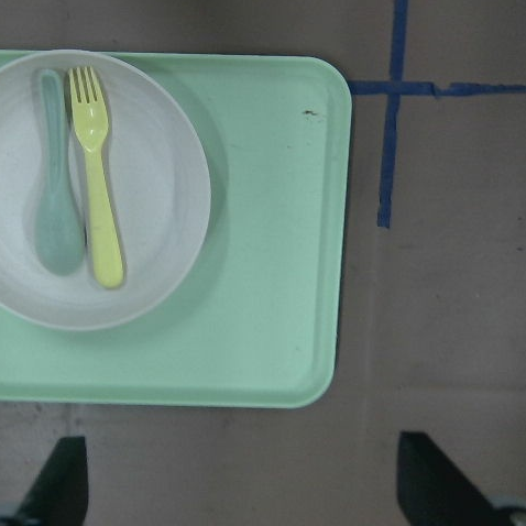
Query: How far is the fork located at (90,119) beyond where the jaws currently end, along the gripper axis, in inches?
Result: 8.8
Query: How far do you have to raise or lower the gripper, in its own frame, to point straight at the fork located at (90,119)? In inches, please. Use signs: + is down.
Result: -5.5
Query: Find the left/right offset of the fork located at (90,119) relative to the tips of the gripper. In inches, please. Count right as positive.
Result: -3.7
